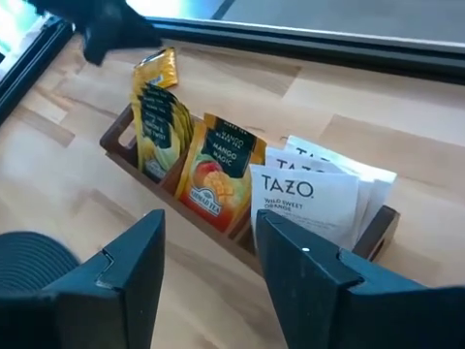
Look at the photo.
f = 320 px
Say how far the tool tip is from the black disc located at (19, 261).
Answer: Approximately 13.8 in
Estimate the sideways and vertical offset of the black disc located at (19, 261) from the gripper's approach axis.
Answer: Left by 8.3 in, then down by 6.9 in
